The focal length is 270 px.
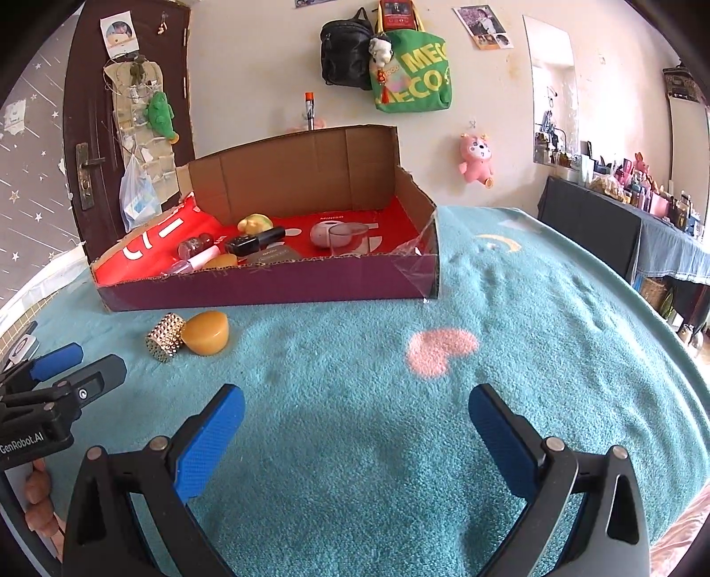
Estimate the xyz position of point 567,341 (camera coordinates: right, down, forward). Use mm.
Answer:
(148, 23, 147)

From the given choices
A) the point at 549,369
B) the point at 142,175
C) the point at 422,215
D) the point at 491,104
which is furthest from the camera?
the point at 491,104

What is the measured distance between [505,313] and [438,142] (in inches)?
45.04

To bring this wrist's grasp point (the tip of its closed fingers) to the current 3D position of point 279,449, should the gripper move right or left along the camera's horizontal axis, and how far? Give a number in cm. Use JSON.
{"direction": "left", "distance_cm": 3.6}

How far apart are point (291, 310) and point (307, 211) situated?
0.26 m

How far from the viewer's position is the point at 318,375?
0.15 metres

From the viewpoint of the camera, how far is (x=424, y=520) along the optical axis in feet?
0.26

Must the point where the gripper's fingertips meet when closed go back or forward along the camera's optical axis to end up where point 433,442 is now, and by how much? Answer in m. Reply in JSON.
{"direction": "back", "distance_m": 0.022}

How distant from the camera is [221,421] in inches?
3.35

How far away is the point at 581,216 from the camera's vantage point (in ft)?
2.54

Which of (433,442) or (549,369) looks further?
(549,369)

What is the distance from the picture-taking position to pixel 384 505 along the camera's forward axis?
86 mm

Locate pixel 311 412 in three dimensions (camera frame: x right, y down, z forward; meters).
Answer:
(-0.022, 0.052, 0.128)

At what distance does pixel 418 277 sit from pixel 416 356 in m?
0.06

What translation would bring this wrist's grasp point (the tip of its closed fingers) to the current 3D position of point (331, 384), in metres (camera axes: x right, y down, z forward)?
(-0.014, 0.005, 0.014)

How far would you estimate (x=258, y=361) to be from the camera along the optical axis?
16.0cm

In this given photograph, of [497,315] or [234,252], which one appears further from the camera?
[234,252]

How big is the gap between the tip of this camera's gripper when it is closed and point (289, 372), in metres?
0.04

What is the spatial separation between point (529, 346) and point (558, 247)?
0.23 meters

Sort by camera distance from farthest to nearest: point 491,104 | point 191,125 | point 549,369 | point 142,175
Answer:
point 191,125
point 491,104
point 142,175
point 549,369

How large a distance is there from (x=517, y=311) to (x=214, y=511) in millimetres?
225

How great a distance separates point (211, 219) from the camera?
0.41m

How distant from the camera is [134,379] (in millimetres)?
145

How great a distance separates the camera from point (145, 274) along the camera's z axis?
0.26m

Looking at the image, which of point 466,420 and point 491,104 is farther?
point 491,104

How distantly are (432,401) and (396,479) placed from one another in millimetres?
46

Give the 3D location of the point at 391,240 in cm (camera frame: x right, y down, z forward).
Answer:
(3.9, -7.5, 29.6)
